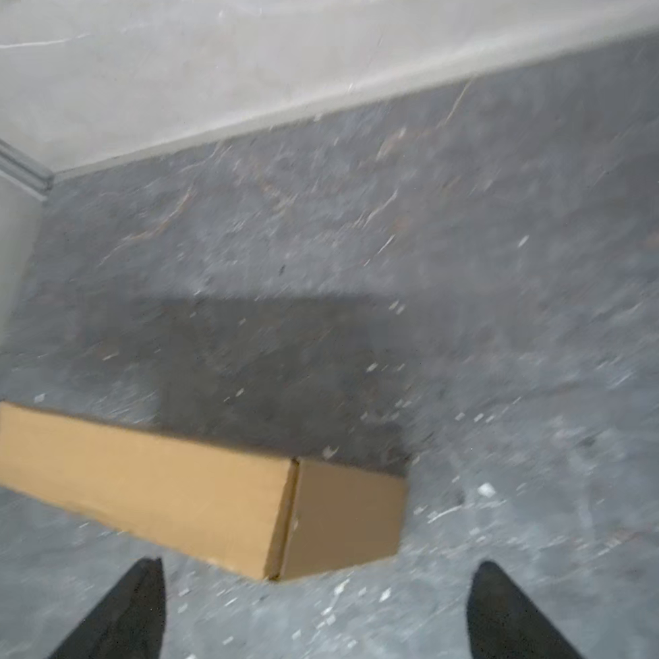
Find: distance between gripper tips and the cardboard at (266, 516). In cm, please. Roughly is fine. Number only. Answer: 12
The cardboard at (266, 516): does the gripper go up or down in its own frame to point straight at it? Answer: down
